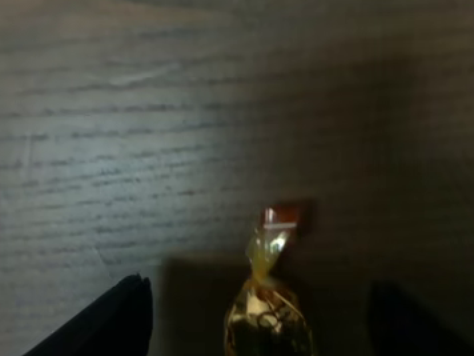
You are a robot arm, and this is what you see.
1. how far the gold candy at 268,328 from gripper fingers
(in cm) Just the number.
1.1
